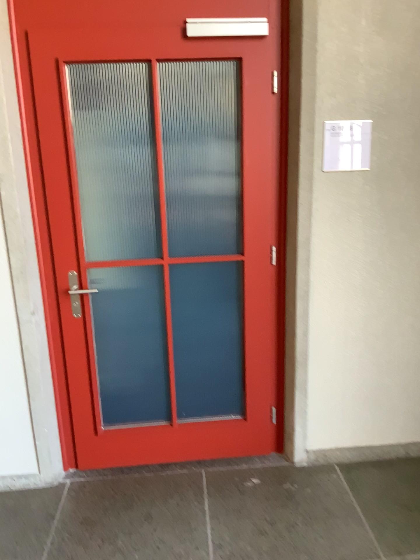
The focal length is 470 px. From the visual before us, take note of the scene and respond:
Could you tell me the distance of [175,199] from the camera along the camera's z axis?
7.15 ft

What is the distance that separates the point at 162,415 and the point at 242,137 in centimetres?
145

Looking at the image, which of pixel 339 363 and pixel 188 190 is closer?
pixel 188 190

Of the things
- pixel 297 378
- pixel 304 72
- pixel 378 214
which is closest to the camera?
pixel 304 72

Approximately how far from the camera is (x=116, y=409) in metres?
2.42

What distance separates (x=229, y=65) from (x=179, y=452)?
1.93 m

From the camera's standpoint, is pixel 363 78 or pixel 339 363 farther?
pixel 339 363

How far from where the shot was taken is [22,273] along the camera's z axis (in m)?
2.10

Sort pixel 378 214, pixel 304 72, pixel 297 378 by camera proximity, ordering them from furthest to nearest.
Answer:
1. pixel 297 378
2. pixel 378 214
3. pixel 304 72

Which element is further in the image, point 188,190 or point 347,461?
point 347,461

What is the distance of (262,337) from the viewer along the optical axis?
235 centimetres

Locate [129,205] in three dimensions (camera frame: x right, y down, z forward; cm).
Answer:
(-53, -45, 309)

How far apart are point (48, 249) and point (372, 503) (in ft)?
6.24

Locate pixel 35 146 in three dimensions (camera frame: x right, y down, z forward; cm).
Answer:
(-75, -55, 200)

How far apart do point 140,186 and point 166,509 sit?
4.99ft

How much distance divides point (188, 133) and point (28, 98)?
0.69m

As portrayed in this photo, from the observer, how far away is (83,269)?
84.7 inches

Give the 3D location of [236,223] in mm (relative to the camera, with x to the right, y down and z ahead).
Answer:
(130, -243, 2229)

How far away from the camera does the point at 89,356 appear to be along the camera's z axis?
2291 mm

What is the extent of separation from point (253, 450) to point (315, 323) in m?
0.79

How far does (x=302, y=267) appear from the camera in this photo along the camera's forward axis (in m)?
2.21

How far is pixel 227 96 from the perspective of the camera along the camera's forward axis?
81.5 inches

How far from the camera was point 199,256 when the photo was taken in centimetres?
225
